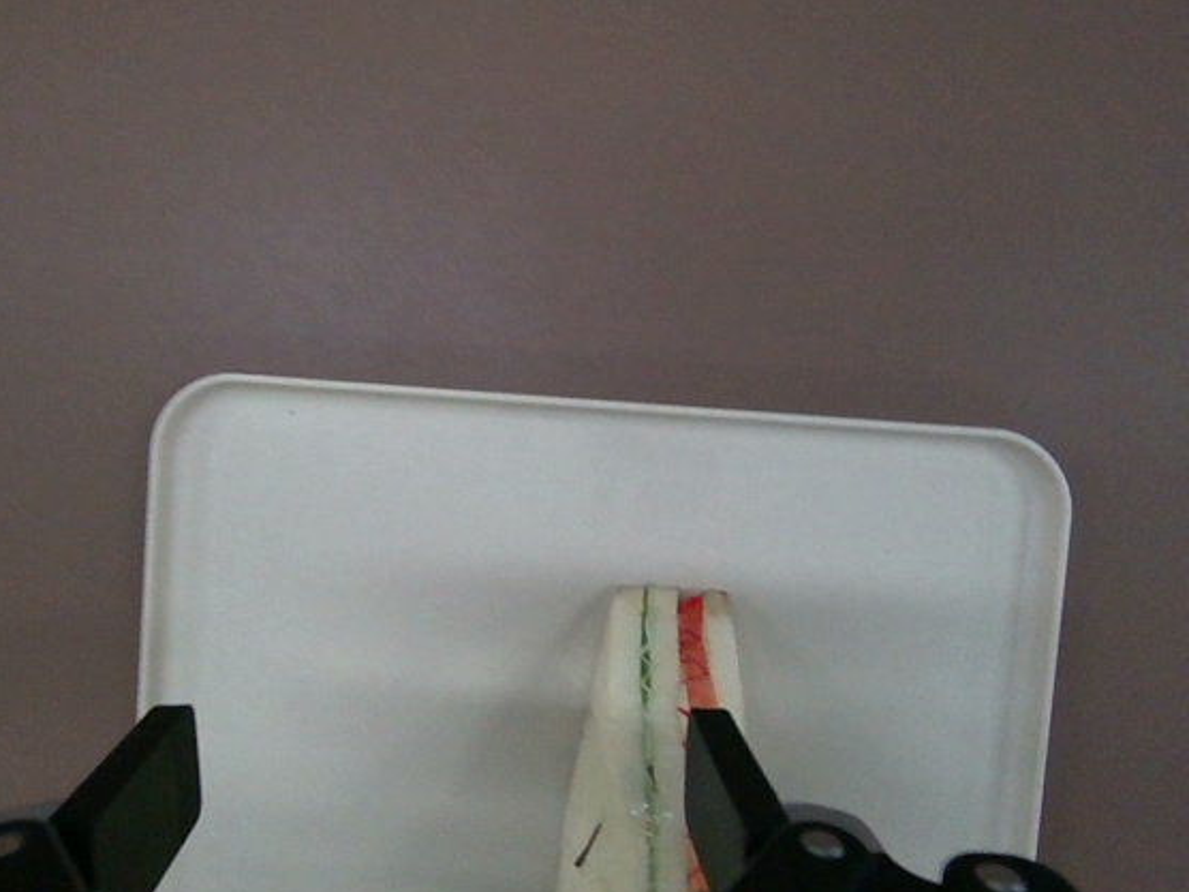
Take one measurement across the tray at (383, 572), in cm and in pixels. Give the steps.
Physical size ≈ 38.4 cm
Edge pixels: (141, 662), (1049, 705)
Size in pixels = sqrt((1049 - 141)^2 + (705 - 662)^2) = 909 px
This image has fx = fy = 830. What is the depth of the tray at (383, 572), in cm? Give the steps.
Distance = focal length * physical size / size in pixels = 830 * 38.4 / 909 = 35.1 cm
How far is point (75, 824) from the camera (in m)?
0.113
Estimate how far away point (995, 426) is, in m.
0.345
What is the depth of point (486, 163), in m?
0.347
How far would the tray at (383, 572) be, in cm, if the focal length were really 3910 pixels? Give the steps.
Distance = focal length * physical size / size in pixels = 3910 * 38.4 / 909 = 165.2 cm
